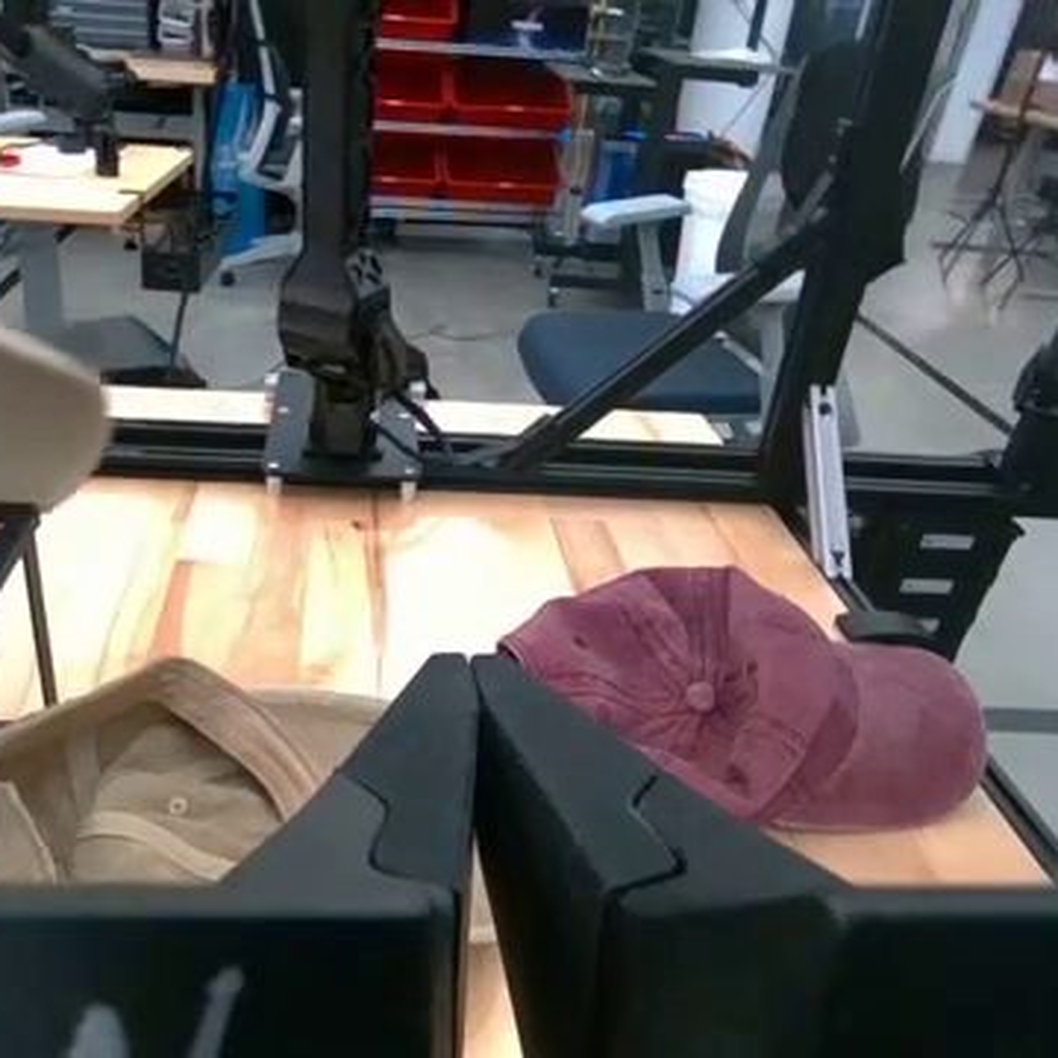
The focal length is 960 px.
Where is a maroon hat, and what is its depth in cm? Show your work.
Position in the image: (824, 733)
Edge pixels: (540, 608), (967, 792)
Size in pixels = √((967 - 540)² + (792 - 608)²) = 465 px
Physical size ≈ 24.3 cm
Depth = focal length · physical size / size in pixels = 960 · 24.3 / 465 = 50.2 cm
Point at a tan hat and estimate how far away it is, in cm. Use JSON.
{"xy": [136, 783], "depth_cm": 45.7}
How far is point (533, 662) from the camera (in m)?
0.532
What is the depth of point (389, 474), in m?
0.776
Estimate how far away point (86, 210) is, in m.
1.971
